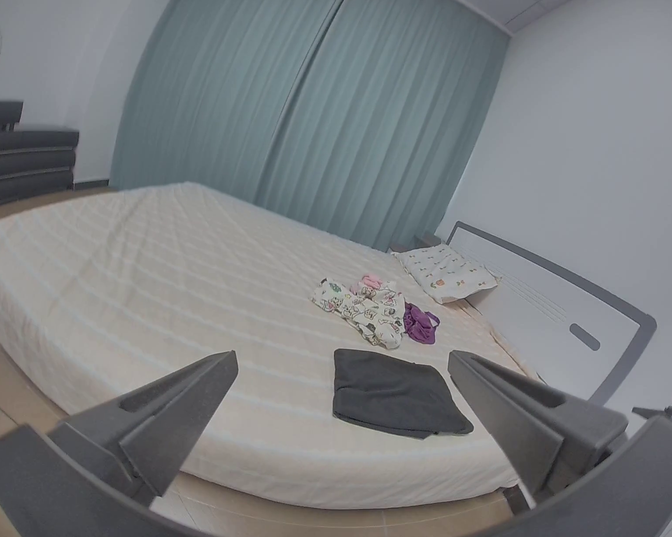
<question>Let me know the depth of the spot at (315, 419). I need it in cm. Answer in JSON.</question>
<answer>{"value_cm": 38.2}</answer>
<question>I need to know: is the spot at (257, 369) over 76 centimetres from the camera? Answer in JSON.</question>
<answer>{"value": false}</answer>
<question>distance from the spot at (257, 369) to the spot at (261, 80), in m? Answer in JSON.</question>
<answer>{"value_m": 2.050}</answer>
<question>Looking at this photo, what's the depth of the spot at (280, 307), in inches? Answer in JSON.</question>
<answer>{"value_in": 25.7}</answer>
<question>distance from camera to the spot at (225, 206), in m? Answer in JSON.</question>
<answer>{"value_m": 1.272}</answer>
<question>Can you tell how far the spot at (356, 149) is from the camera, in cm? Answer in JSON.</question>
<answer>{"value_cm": 170.2}</answer>
